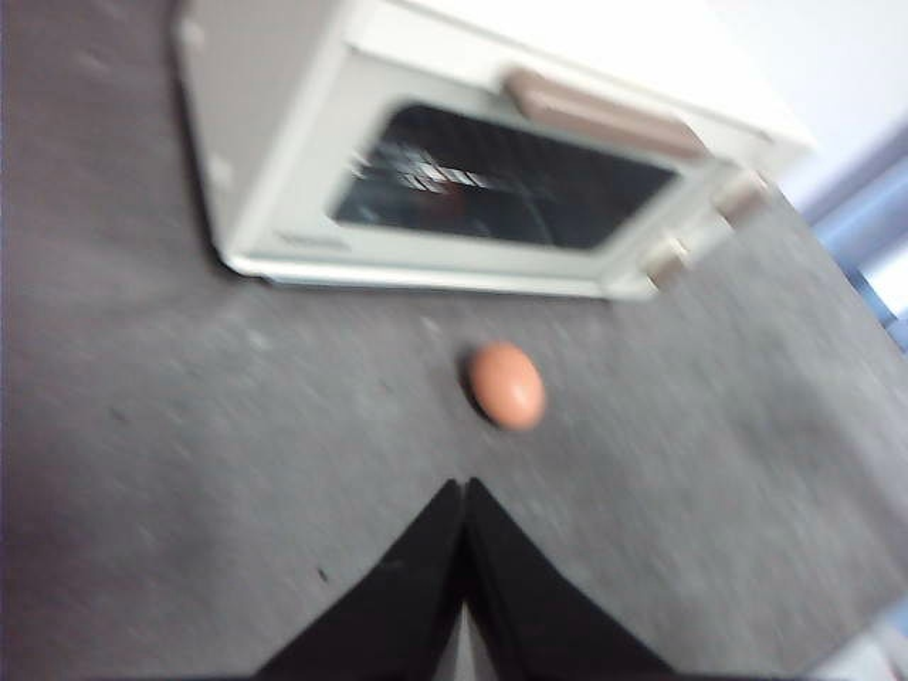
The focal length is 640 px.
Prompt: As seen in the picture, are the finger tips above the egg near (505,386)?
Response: No.

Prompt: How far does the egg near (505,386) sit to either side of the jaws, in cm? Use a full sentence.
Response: The lateral shift required before the jaws line up with the egg near (505,386) is 2.5 centimeters to the right.

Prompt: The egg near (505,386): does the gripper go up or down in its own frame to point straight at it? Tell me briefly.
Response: Move down.

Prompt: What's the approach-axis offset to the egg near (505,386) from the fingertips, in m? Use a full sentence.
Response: The approach depth from the fingertips to the egg near (505,386) is about 0.270 meters.

